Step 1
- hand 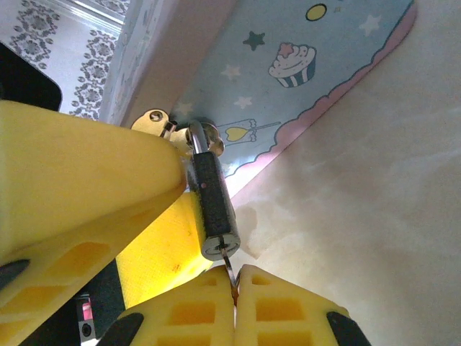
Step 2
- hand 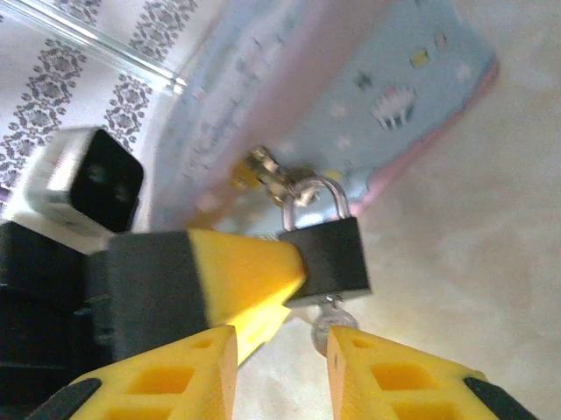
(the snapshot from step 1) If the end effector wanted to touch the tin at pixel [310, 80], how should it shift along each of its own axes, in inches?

1.1 inches right, then 2.3 inches up, then 1.5 inches forward

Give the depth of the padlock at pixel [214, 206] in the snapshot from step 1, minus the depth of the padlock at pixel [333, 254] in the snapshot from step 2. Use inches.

-1.4 inches

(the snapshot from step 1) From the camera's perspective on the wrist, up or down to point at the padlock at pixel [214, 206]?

Up

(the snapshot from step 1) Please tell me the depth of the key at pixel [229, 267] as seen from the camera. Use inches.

3.4 inches

